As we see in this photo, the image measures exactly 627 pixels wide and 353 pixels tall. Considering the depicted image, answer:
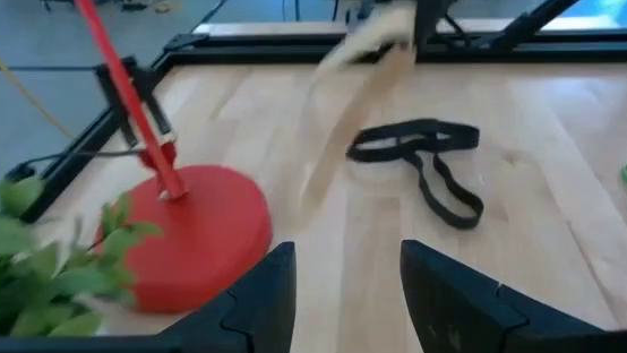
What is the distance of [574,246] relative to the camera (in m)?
0.290

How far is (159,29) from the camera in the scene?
317.4cm

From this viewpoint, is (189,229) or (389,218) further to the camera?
(389,218)

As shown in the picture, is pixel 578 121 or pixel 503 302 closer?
pixel 503 302

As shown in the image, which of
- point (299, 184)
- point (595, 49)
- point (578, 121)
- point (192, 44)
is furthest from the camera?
point (192, 44)

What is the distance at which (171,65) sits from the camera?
0.588 m

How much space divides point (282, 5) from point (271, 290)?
11.982 feet

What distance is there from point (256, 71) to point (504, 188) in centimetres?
38.2

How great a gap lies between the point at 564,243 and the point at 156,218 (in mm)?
334

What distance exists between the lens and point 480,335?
0.064 m

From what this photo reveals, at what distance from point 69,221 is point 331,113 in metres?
0.304

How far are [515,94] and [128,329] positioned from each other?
489 mm

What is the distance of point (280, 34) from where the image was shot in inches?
24.59

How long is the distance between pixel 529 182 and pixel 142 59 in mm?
2948

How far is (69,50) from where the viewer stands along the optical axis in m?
3.001

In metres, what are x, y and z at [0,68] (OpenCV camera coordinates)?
(-2.284, -0.788, 2.662)

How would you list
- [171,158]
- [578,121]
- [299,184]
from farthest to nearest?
1. [578,121]
2. [299,184]
3. [171,158]

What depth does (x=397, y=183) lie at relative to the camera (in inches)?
14.07

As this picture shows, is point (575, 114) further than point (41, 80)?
No

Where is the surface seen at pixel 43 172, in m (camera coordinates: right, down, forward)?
(-0.281, -0.004, 0.376)

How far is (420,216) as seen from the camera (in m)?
0.324

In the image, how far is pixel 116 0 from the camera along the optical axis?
3.904m

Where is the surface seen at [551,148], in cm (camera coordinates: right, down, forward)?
(24.8, -2.9, 38.1)
